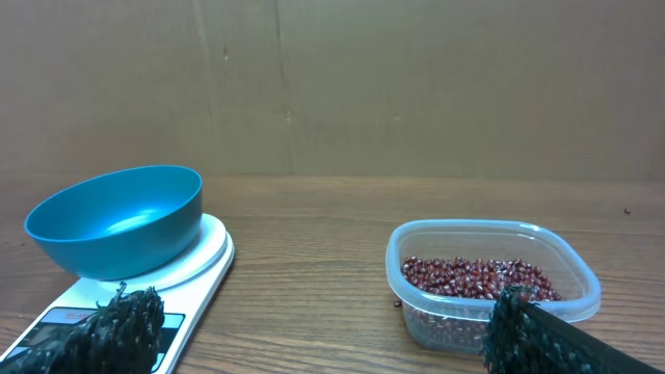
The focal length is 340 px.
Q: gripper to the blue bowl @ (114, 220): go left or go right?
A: left
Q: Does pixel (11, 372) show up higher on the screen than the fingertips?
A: no
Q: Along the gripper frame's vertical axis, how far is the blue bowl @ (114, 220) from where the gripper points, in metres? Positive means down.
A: 0.143
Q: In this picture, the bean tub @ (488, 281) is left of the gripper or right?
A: right
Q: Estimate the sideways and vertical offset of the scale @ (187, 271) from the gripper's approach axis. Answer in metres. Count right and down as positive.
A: (-0.148, 0.154)
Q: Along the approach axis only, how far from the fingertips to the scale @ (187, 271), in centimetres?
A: 20.6
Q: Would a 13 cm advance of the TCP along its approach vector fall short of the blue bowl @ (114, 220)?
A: yes
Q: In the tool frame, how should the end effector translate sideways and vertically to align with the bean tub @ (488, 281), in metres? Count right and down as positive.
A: (0.142, 0.133)
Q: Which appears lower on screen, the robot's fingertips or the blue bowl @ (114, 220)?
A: the robot's fingertips
